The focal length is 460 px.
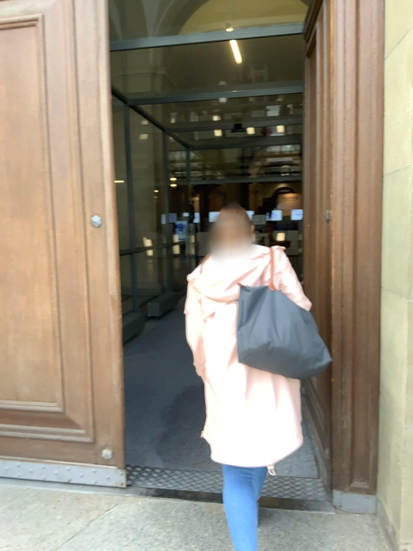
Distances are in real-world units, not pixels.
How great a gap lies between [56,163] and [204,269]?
1076 millimetres

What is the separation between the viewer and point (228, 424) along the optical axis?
1738 millimetres

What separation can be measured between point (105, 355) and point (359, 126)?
1.70 meters

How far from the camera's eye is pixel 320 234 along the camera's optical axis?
237cm

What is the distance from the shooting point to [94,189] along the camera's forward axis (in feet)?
7.84

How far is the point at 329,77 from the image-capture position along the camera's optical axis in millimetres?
2156

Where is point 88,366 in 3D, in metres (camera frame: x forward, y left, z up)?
(2.52, 0.65, -0.50)

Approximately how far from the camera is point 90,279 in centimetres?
246

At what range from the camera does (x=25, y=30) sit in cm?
238

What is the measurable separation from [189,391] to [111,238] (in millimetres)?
2150

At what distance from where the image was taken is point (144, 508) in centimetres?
238

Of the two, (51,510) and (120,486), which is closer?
(51,510)

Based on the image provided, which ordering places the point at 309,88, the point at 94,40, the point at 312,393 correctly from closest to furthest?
the point at 94,40 < the point at 312,393 < the point at 309,88

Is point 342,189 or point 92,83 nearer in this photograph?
point 342,189

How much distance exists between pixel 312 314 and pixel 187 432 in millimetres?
1463

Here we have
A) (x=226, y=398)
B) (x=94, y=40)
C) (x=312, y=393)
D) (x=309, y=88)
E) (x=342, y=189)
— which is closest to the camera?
(x=226, y=398)

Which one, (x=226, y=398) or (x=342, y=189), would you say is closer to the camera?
(x=226, y=398)

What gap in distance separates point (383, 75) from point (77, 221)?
1.62m

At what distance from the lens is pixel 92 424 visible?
2.55m

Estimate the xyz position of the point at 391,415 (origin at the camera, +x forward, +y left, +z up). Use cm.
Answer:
(194, -77, -59)

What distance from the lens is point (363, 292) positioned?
2.19 metres

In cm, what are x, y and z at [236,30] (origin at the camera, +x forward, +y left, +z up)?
(422, -27, 222)

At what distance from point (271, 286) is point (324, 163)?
748mm
